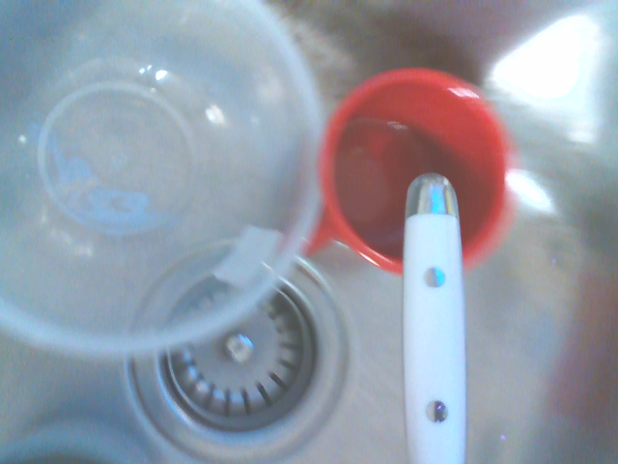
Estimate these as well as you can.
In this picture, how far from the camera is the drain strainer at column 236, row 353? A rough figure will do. 32 centimeters
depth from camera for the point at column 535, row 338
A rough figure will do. 33 centimeters
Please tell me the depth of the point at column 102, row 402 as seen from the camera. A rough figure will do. 29 centimeters
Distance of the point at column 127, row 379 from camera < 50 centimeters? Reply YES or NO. YES
